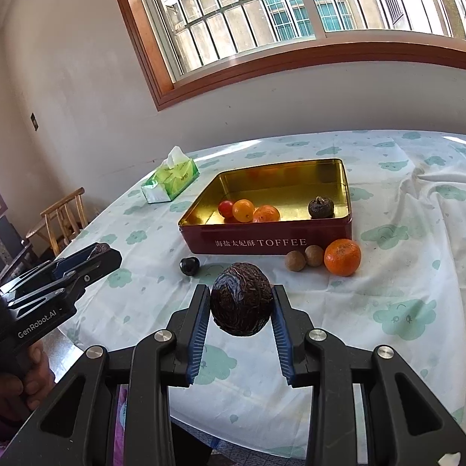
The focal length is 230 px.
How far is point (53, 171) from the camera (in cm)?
190.5
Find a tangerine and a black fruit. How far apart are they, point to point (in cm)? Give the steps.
Tangerine: at (342, 255), depth: about 22.1 cm
Black fruit: at (241, 291), depth: about 10.3 cm
Difference in the image plane: about 10.4 cm
Depth difference = 22.1 - 10.3 = 11.8 cm
Straight-line distance = sqrt(difference in the image plane^2 + depth difference^2) = sqrt(10.4^2 + 11.8^2) = 15.7 cm
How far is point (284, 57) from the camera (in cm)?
59.9
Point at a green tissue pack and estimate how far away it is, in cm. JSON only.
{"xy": [179, 170], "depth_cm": 55.6}
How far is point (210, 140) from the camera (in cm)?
95.0
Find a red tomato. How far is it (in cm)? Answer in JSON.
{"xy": [225, 208], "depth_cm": 38.2}
